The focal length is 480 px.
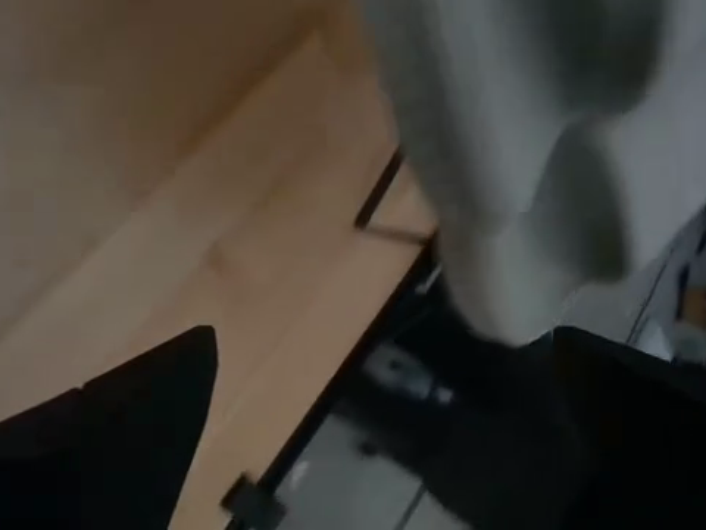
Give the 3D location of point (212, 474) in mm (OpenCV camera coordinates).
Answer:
(-92, 137, 306)

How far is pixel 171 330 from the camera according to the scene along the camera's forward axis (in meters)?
0.268

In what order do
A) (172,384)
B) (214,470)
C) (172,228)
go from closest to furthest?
1. (172,384)
2. (172,228)
3. (214,470)

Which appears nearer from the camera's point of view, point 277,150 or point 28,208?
point 28,208

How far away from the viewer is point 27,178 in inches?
8.10

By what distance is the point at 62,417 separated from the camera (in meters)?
0.063

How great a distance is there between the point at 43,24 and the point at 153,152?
0.069 m

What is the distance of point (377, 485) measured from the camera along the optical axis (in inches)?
17.29

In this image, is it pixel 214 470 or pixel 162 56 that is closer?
pixel 162 56

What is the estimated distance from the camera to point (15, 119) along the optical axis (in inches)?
7.83

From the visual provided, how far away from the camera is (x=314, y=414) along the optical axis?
0.360 m

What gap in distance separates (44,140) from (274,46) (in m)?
0.136

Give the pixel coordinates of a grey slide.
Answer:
(562, 146)

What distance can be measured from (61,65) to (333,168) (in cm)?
16.9

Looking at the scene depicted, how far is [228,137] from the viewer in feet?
0.883

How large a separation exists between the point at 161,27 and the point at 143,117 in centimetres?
4.5

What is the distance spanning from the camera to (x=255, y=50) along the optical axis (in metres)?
0.270

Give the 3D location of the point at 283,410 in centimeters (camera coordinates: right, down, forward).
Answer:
(-5.0, 10.3, 33.8)
